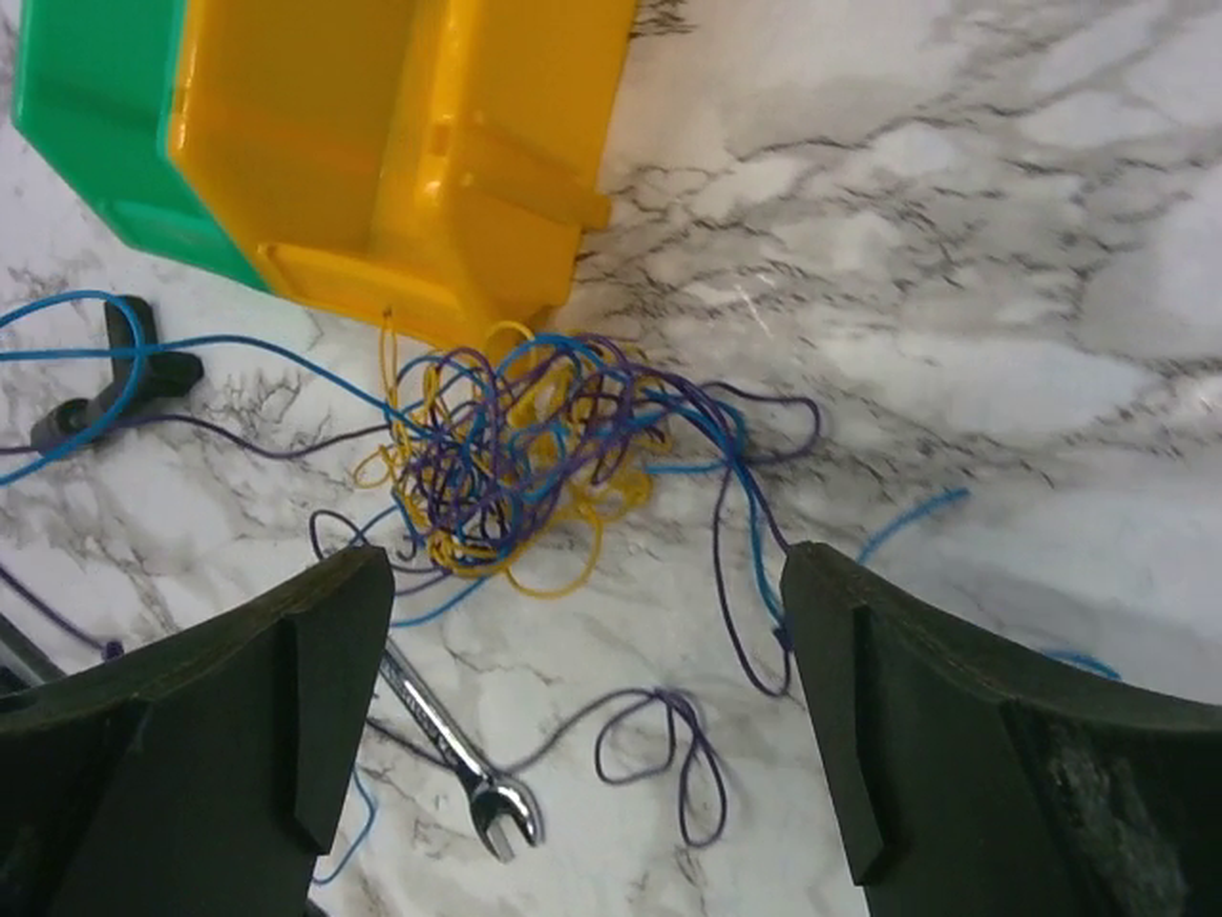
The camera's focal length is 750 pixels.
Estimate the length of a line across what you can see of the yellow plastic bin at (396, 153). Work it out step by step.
True size ~ 13.3 cm
Edges: (182, 172), (596, 172)
Size in the image = 596 - 182 = 414 px
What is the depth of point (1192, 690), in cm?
16.9
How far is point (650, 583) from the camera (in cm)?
24.2
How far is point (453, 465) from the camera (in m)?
0.237
